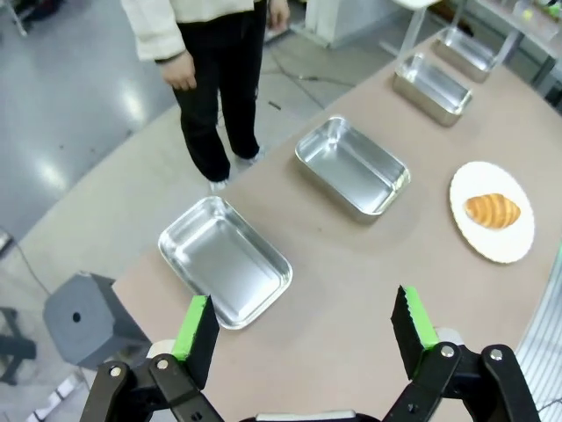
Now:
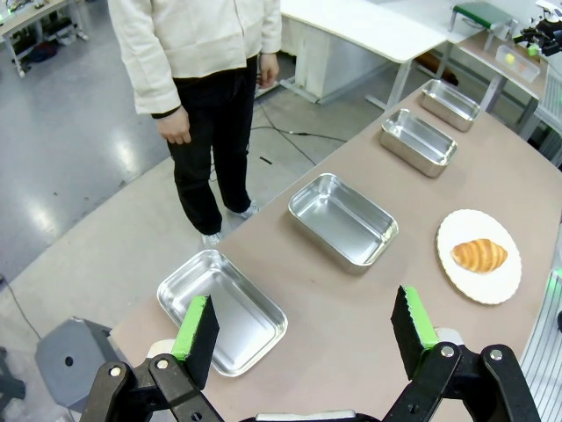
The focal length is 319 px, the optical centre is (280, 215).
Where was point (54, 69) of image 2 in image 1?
[57, 26]
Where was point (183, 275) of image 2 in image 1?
[185, 224]
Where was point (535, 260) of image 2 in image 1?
[548, 221]
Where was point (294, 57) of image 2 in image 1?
[305, 3]
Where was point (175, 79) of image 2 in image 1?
[179, 23]
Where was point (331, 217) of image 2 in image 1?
[340, 163]
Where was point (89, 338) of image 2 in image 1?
[95, 293]
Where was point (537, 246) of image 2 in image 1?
[551, 207]
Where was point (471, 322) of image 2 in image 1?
[482, 280]
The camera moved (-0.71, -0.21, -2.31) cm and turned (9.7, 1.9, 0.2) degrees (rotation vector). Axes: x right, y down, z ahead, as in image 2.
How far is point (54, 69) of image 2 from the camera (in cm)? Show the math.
In image 1: (57, 26)
Lens distortion: too large to triangulate
Depth ~ 265.8 cm
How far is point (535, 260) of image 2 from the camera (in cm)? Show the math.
In image 1: (548, 221)
Lens distortion: too large to triangulate
Depth ~ 57.9 cm
